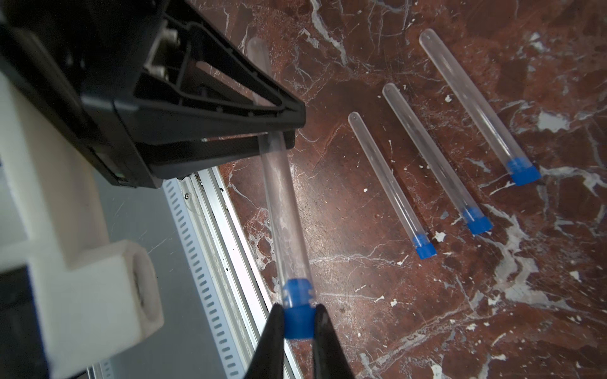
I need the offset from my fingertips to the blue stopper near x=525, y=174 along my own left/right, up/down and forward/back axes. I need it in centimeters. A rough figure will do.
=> Head 19 centimeters right, 2 centimeters up and 10 centimeters forward.
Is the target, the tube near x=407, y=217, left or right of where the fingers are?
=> Right, judging by the image.
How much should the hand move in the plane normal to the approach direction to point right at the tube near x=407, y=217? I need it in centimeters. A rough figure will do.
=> The in-plane displacement from the gripper axis to the tube near x=407, y=217 amounts to 11 centimeters right and 3 centimeters down.
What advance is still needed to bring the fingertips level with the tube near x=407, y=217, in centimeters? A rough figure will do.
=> About 12 centimeters along the axis.
